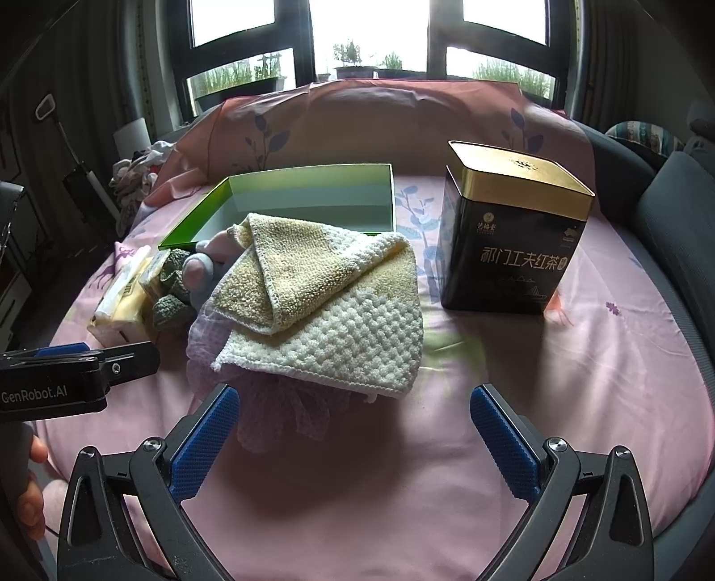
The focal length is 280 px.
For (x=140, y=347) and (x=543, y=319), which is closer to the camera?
(x=140, y=347)

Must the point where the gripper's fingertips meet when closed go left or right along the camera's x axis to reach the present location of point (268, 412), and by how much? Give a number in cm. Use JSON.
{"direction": "left", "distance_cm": 5.5}

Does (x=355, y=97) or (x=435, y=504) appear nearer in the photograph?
(x=435, y=504)

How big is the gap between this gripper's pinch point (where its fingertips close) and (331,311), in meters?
0.05

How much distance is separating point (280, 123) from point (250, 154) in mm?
110

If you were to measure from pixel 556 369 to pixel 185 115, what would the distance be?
1.70 meters

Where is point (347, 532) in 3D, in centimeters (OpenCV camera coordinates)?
(-0.5, 14.7, 13.4)

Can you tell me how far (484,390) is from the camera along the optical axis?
101 mm

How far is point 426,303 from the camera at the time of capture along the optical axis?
276mm

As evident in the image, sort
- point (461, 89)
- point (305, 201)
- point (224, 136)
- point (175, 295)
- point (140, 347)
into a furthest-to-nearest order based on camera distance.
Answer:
1. point (224, 136)
2. point (461, 89)
3. point (305, 201)
4. point (175, 295)
5. point (140, 347)

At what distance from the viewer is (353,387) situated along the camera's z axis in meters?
0.14

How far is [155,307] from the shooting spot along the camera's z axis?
0.21 m

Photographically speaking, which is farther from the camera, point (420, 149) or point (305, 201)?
point (420, 149)

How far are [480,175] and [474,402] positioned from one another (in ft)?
0.51

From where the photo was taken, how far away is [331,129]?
52.5 cm

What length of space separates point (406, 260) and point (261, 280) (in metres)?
0.11

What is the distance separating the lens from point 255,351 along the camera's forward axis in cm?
14.2

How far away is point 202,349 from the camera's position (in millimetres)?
159

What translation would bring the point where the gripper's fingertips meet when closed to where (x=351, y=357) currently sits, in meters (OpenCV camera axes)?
(-0.003, -0.008, 0.018)

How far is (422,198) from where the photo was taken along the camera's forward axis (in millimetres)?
440

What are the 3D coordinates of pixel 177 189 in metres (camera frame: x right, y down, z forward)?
(-0.434, -0.282, 0.523)

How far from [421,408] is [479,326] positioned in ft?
0.34

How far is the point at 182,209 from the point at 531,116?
81.8 centimetres

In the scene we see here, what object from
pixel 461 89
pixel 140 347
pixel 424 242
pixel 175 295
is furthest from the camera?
pixel 461 89

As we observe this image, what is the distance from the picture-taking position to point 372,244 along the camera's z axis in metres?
0.19

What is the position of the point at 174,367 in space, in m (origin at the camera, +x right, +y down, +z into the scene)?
(-0.180, 0.061, 0.226)

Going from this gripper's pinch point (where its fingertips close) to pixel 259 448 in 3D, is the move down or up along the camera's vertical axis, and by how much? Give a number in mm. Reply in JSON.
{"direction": "down", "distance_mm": 57}
